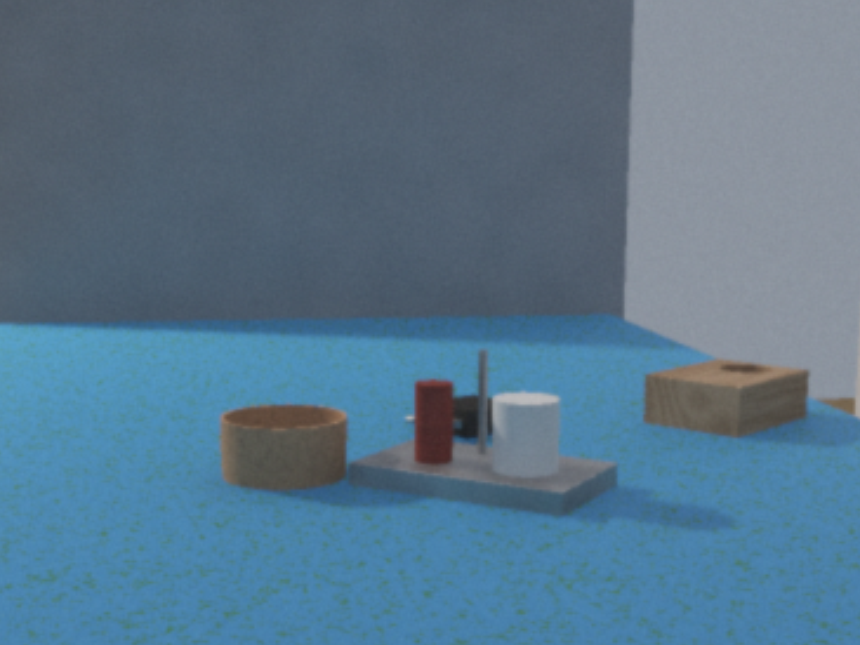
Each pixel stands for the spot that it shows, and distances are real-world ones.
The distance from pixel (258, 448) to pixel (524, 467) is 0.125m.
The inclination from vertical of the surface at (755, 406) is 0 deg.
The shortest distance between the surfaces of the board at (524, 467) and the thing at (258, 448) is 0.007m.
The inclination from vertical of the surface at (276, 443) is 0 deg.
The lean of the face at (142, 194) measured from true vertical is 0 deg.
